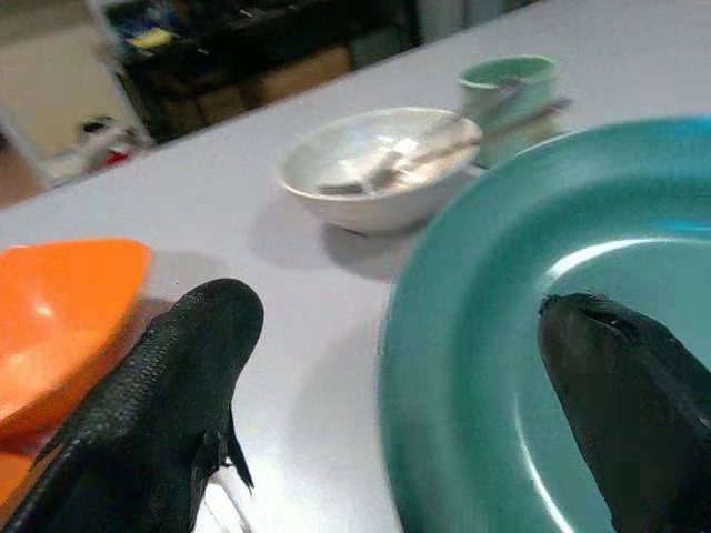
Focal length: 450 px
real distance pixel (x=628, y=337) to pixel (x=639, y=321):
0.6 centimetres
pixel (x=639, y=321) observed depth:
7.7 centimetres
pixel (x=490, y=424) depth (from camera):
15.3 centimetres
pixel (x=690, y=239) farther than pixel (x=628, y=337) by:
11.0 centimetres
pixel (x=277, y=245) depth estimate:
38.9 centimetres
